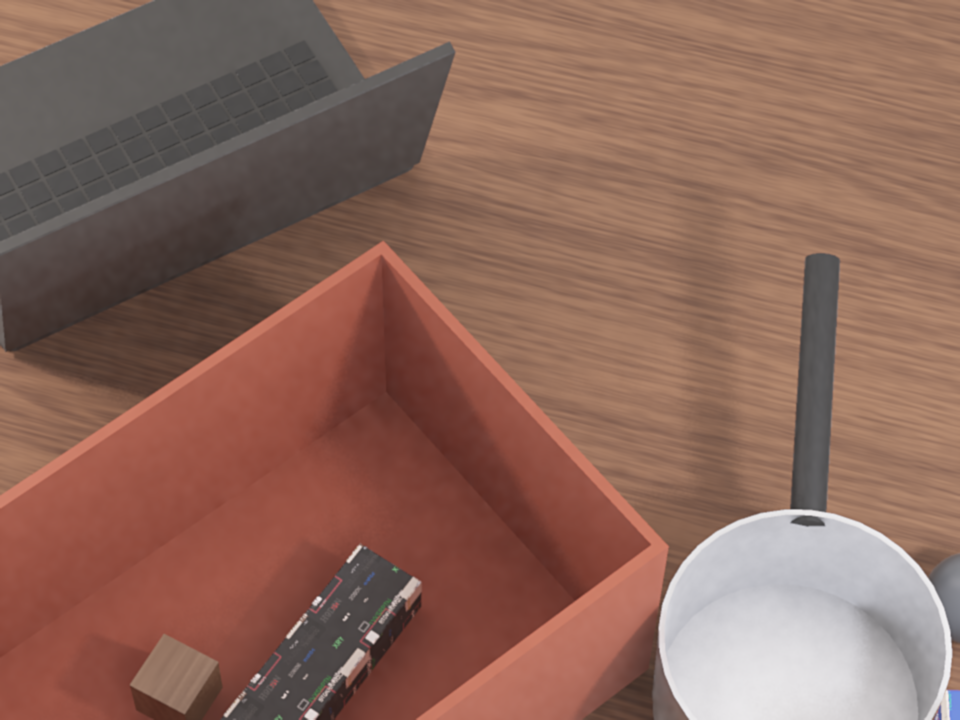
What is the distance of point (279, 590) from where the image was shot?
1.698 metres

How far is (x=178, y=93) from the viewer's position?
1.876 meters

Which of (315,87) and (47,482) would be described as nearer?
(47,482)

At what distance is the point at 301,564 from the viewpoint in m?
1.708

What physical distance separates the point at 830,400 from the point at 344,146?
34.9 centimetres

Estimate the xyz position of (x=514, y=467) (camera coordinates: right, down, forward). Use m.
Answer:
(0.021, 0.065, 1.648)

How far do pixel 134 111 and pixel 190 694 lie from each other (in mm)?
449

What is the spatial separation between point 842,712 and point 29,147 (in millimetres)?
665

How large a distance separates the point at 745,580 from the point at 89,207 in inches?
18.22

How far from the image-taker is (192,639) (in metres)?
1.681

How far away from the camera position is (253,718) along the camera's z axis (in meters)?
1.616

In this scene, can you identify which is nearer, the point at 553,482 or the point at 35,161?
the point at 553,482

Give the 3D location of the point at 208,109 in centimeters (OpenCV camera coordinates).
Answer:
(-18.6, -17.2, 186.9)

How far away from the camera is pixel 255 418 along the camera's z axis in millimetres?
1671

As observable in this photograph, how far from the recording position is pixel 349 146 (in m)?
1.743

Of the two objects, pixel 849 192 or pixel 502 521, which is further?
pixel 849 192

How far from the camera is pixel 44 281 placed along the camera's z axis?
1.683 metres
